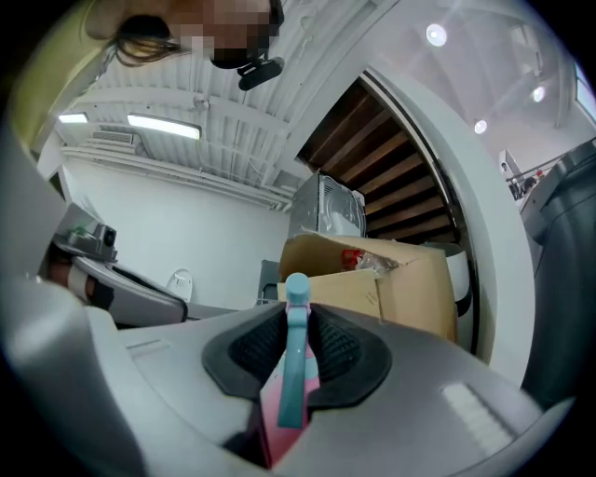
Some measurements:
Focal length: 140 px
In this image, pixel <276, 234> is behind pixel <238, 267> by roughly 0.53 m.
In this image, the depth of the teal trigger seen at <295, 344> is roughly 0.08 m.
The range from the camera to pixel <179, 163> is 2.06 m.
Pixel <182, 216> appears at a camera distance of 2.02 m.
